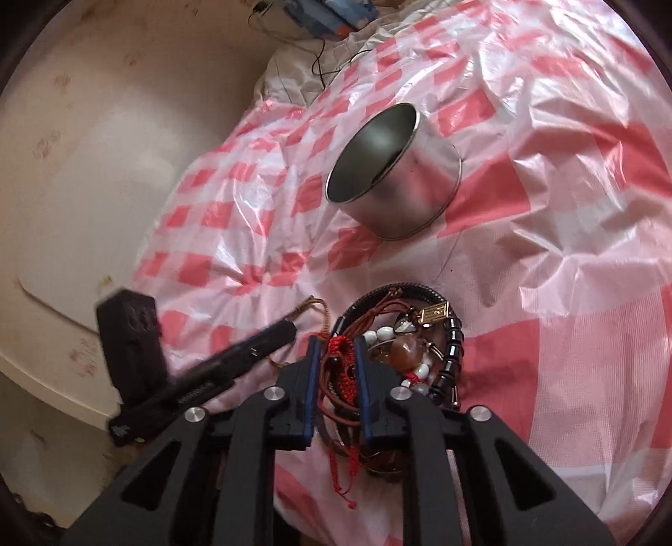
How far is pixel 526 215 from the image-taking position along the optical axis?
96 mm

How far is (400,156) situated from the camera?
13.1 cm

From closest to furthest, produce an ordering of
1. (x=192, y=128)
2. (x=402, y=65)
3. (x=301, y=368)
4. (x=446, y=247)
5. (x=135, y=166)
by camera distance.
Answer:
1. (x=301, y=368)
2. (x=446, y=247)
3. (x=402, y=65)
4. (x=135, y=166)
5. (x=192, y=128)

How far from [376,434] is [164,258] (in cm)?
48.5

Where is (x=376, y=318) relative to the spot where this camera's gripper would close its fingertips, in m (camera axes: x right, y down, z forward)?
(0.022, -0.015, 0.021)

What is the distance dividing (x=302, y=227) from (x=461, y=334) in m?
0.25

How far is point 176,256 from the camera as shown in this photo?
1.298 ft

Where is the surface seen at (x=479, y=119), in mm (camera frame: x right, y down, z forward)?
(111, -127, 150)

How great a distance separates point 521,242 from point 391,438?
0.10 metres

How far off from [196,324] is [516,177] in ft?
1.34

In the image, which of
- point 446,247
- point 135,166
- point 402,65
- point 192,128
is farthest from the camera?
point 192,128

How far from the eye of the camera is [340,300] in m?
0.19

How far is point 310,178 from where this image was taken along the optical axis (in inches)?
13.25

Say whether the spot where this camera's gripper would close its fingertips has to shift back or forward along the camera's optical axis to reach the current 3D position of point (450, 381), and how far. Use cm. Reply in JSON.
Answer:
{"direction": "back", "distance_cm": 3.4}

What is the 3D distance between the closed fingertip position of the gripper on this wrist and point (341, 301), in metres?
0.07

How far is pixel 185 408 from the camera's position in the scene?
5.19 inches

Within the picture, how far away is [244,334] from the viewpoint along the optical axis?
0.943 ft

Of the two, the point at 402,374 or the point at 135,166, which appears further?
the point at 135,166

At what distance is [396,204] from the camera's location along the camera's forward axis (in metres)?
0.15

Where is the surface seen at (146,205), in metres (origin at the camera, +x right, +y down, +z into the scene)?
(-0.598, -0.239, 0.622)

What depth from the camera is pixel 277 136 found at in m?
0.55

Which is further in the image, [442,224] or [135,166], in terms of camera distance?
[135,166]

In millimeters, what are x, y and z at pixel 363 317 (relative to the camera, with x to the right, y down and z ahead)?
(14, 20, 142)

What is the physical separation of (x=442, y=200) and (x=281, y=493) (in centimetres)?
23.8

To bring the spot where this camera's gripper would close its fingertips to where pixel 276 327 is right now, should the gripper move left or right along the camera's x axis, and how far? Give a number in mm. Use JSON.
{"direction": "left", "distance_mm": 50}

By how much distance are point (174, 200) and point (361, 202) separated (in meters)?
0.52

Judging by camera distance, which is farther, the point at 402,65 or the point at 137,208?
the point at 137,208
